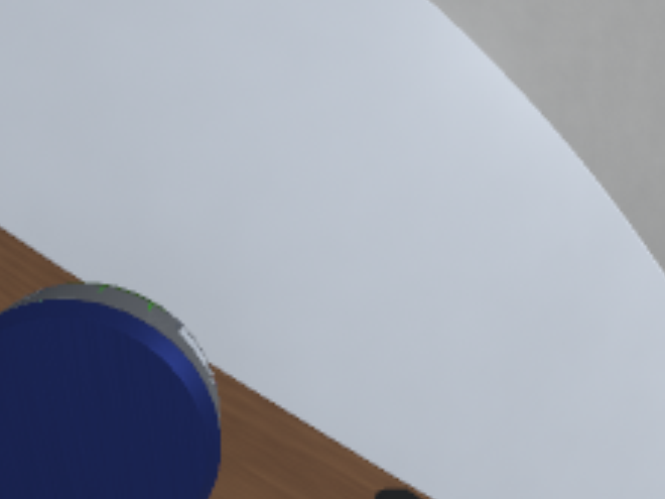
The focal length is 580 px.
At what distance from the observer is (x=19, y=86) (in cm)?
15.8

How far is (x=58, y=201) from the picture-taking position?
165mm

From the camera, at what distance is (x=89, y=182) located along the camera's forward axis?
0.167 m

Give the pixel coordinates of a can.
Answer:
[83, 424]

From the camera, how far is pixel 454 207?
0.637 ft
